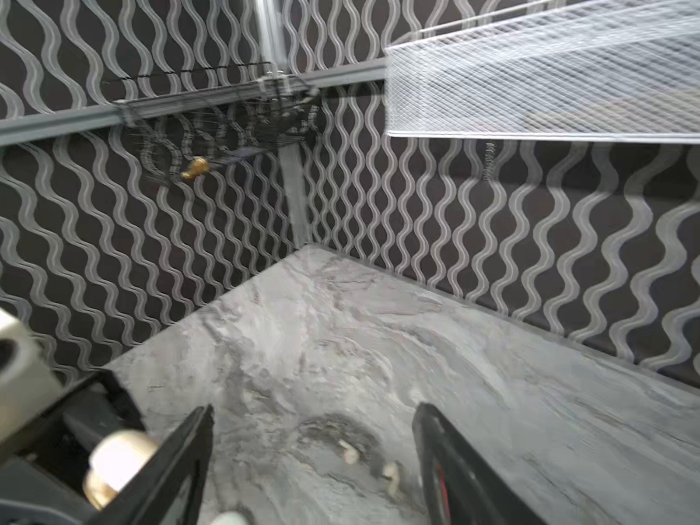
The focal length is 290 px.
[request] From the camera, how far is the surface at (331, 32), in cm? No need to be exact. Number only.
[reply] 58
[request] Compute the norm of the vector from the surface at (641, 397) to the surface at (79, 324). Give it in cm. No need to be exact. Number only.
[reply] 90
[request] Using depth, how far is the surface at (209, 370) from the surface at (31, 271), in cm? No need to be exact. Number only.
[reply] 34
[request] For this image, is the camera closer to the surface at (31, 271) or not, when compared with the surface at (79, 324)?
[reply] yes
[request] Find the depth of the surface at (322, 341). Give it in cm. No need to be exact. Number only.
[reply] 53
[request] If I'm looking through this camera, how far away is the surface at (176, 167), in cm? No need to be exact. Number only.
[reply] 57
